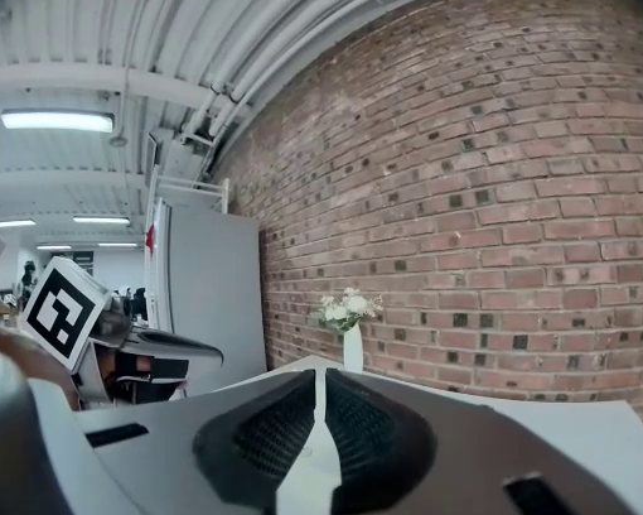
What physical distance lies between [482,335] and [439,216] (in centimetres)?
37.1

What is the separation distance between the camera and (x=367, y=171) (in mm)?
704

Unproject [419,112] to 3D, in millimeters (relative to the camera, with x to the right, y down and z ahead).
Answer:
(346, -524, 560)

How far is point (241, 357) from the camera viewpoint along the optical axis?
0.906m

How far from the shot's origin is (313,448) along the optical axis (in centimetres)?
29.2

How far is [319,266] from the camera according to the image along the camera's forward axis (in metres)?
0.850

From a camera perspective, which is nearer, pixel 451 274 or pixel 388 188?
pixel 451 274

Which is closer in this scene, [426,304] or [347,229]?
[426,304]

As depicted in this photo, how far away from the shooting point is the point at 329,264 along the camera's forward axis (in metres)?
0.813

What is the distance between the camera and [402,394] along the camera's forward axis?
7.2 centimetres

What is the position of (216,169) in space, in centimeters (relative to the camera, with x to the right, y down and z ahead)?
(-125.5, -107.4, 204.0)

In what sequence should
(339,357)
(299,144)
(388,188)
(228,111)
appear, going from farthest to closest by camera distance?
(228,111) → (299,144) → (339,357) → (388,188)

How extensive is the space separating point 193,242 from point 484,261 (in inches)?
44.21

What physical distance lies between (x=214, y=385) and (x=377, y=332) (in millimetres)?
842

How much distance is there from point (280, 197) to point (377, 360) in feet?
3.160

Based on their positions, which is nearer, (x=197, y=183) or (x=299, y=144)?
(x=299, y=144)

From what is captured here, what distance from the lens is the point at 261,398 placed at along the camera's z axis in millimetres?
68

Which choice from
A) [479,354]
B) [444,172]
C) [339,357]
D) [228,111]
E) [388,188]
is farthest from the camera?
[228,111]

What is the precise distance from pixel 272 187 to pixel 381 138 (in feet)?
2.328

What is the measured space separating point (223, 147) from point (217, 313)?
1964 mm

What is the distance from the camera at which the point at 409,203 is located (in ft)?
1.948

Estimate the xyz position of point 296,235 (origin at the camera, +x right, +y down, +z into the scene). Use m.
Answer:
(-0.125, -0.113, 0.965)

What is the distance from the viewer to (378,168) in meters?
0.670
